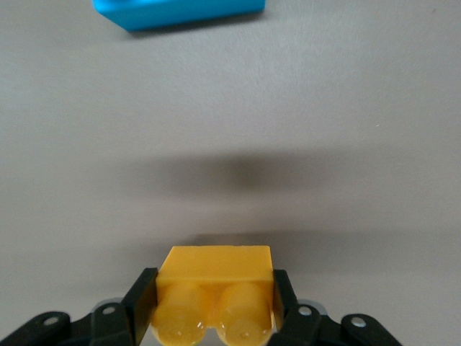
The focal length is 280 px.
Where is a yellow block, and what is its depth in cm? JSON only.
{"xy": [218, 287], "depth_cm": 13.8}
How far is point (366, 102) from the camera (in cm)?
18.7
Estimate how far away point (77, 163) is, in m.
0.209
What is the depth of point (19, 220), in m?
0.223
